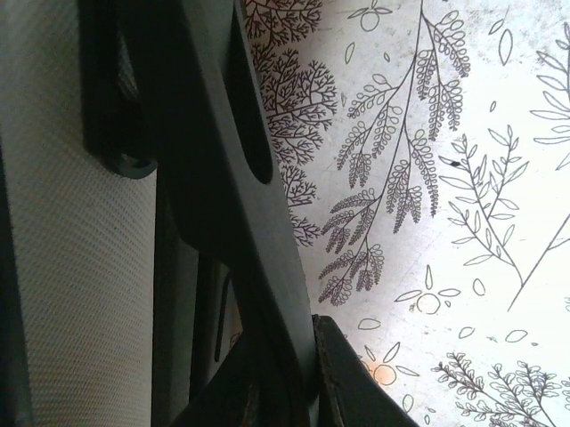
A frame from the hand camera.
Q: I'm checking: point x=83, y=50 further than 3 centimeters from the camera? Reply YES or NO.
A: YES
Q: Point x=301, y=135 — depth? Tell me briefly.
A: That's 12.5 centimeters.
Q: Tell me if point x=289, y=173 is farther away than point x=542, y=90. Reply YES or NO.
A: YES
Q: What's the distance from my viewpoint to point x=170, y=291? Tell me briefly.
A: 8.6 centimeters from the camera.
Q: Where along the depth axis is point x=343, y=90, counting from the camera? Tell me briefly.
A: Depth: 11.6 centimeters.
